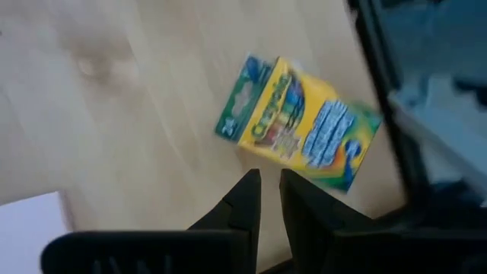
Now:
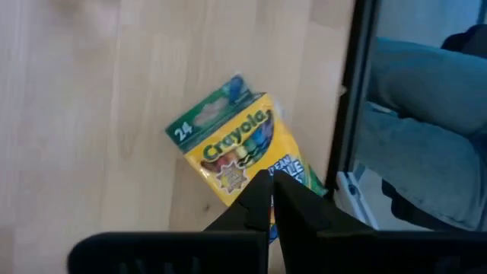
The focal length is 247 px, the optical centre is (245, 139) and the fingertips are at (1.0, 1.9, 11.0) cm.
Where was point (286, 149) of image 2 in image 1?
[322, 97]
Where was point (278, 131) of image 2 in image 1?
[307, 84]
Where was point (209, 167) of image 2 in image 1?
[263, 143]
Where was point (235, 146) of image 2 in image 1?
[276, 116]
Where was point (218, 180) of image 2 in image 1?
[275, 150]
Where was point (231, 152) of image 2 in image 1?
[275, 123]
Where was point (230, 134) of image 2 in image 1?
[267, 108]
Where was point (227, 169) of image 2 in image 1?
[278, 138]
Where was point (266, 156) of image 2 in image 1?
[307, 111]
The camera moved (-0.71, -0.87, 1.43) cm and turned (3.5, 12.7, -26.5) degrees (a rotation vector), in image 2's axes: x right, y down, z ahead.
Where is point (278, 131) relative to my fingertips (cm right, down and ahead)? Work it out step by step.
In image 1: (307, 84)
Lens distortion: small, but there's too little parallax to triangulate reliably
Depth: about 17.6 cm
Right of the camera = (x - centre x) * depth / focal length = (278 - 245) * 17.6 / 247 = 2.4 cm
Down from the camera = (y - centre y) * depth / focal length = (131 - 139) * 17.6 / 247 = -0.6 cm
Offset = (right, down, depth) - fingertips = (2.4, -0.6, 17.6) - (1.0, 1.9, 11.0) = (1.4, -2.5, 6.6) cm
Between the fingers? no
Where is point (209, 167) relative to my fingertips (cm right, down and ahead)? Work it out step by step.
In image 1: (263, 143)
Lens distortion: small
Corrected for the turn = (263, 143) rotated by (-3.5, -12.7, 26.5) degrees = (203, 153)
Parallax in y = 153 - 167 = -14 px
Pixels from centre = 153 - 139 = 14 px
Depth = (focal length * move down - pixels from centre * move ahead) / parallax = (247 * (-0.87) - 14 * 1.43) / (-14) = (-214.89 - 20.02) / (-14) = -234.91 / (-14) = 16.8 cm
Right of the camera = (x - centre x) * depth / focal length = (209 - 245) * 16.8 / 247 = -2.4 cm
Down from the camera = (y - centre y) * depth / focal length = (167 - 139) * 16.8 / 247 = 1.9 cm
Offset = (right, down, depth) - fingertips = (-2.4, 1.9, 16.8) - (1.0, 1.9, 11.0) = (-3.4, 0.0, 5.8) cm
Between the fingers? no
